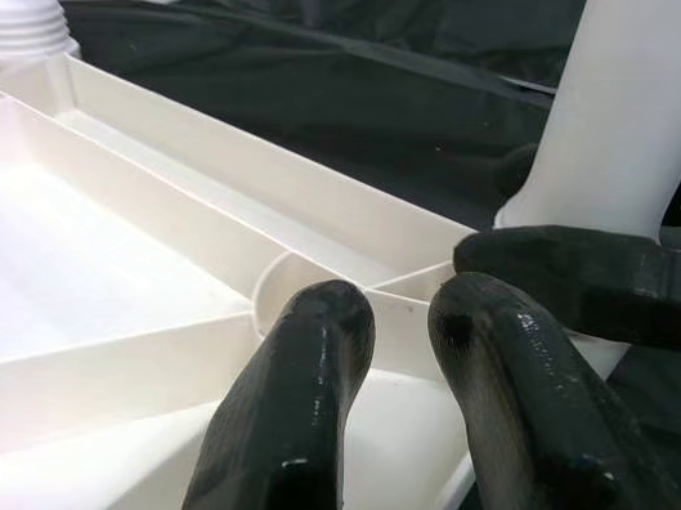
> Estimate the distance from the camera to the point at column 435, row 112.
12.8 inches
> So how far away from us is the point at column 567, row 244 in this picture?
4.9 inches
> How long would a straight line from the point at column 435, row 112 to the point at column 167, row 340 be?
9.1 inches
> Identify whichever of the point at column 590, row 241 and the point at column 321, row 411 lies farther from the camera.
The point at column 590, row 241
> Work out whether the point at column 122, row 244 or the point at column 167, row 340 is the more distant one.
The point at column 122, row 244
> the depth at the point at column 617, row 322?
4.5 inches
